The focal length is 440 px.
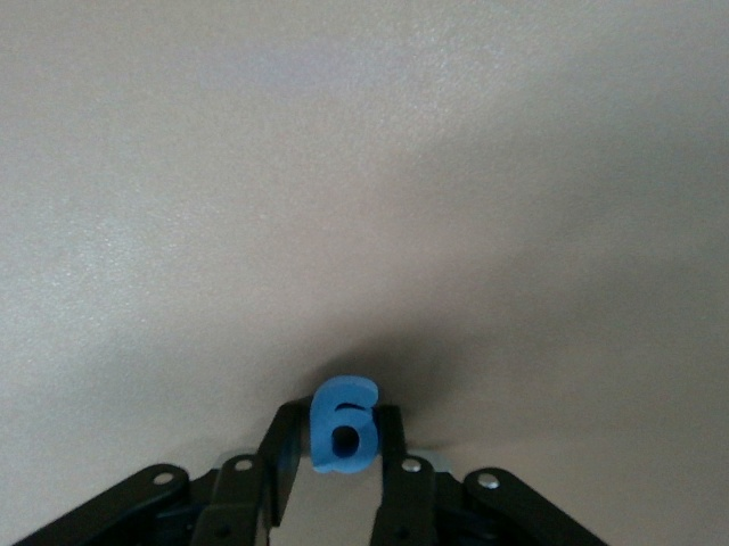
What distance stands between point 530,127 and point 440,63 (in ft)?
0.12

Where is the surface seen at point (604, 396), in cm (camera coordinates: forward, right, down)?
(15.4, 8.3, 4.2)

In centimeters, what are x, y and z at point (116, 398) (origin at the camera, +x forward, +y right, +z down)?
(15.5, -8.9, 4.3)

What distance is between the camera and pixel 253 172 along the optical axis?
14.3 centimetres

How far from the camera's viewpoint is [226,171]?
0.468 feet

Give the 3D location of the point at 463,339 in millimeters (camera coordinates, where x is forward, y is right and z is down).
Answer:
(151, 32, 21)

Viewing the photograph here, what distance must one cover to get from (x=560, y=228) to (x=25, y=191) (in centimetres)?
17.7

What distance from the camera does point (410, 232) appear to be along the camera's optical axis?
0.14 m

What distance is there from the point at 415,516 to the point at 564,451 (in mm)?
92

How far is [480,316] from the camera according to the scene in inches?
5.90

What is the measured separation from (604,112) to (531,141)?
0.081ft

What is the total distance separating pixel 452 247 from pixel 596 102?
0.210ft

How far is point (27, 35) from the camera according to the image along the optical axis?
137 mm

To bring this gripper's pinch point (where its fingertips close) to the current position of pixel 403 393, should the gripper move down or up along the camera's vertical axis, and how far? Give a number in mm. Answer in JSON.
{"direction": "up", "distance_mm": 22}

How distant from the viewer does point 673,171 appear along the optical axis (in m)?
0.14

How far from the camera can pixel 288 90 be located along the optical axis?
0.14 metres

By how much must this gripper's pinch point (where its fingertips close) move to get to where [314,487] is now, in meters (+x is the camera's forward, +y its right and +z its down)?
(-0.004, -0.009, 0.014)

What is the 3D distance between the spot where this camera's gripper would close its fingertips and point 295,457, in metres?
0.02

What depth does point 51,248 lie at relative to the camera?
147mm

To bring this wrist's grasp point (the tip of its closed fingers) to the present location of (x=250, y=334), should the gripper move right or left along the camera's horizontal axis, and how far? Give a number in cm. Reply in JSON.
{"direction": "left", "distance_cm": 3.0}

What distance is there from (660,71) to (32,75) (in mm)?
197

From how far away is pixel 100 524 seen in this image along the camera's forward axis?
0.302 ft
